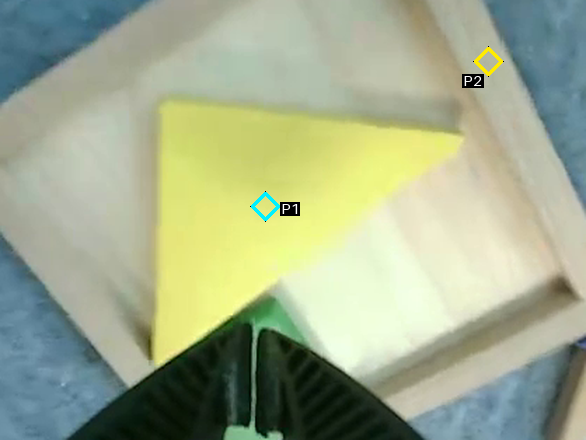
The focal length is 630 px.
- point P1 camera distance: 15 centimeters
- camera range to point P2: 14 centimeters
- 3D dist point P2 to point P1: 6 centimeters
